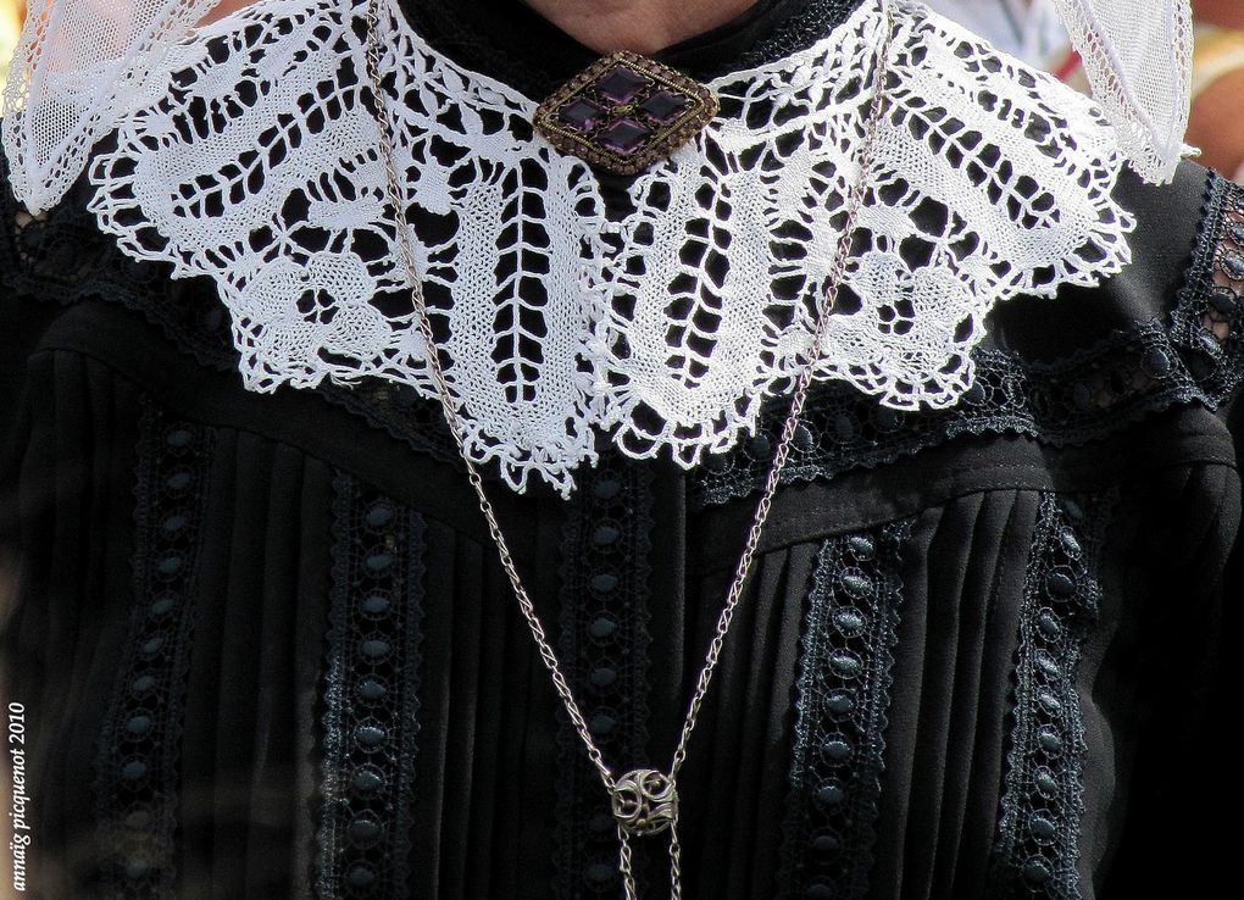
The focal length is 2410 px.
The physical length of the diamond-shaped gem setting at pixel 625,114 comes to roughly 2in.
